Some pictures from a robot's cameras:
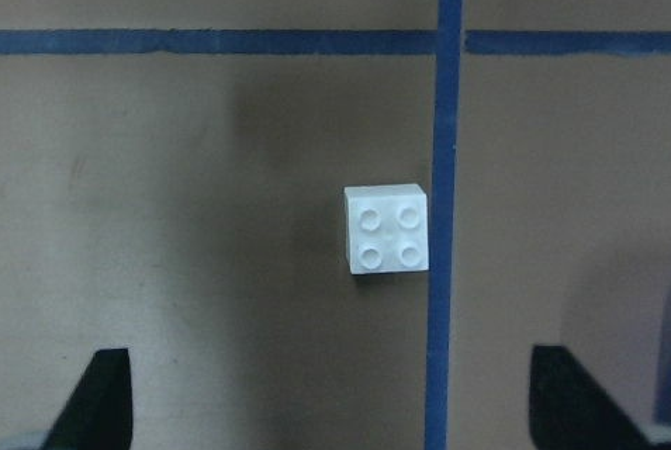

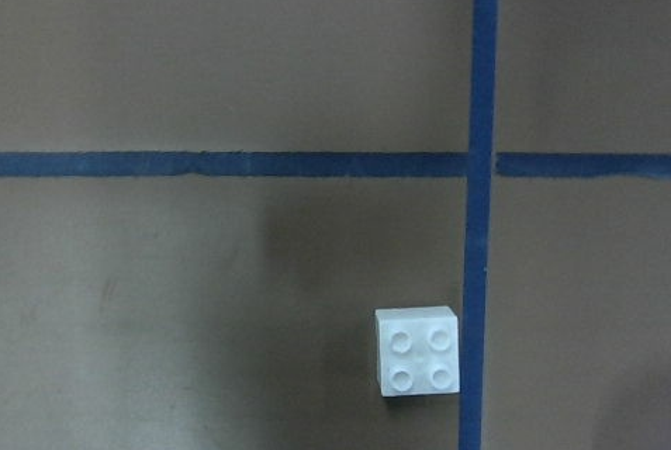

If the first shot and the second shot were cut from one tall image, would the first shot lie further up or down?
down
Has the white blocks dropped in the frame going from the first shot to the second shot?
yes
